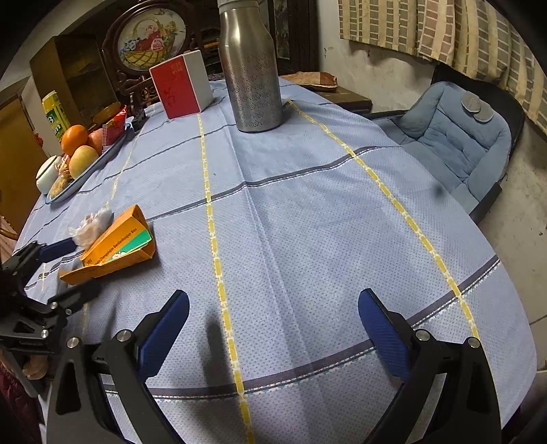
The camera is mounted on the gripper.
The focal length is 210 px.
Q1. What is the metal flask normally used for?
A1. Holding drinks

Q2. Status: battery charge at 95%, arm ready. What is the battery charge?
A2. The battery charge is 95%.

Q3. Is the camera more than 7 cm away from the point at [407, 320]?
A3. Yes.

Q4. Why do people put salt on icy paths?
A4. Salt helps melt the ice so the path is less slippery.

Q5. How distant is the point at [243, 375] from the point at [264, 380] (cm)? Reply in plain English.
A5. Around 1.3 cm, point to point.

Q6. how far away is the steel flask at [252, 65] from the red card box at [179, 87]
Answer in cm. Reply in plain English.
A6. The distance is about 23.4 cm.

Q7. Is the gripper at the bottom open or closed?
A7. The gripper at the bottom is open.

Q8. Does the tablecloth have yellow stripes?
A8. Yes, it does

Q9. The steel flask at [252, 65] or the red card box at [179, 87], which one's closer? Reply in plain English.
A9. The steel flask is nearer the lens.

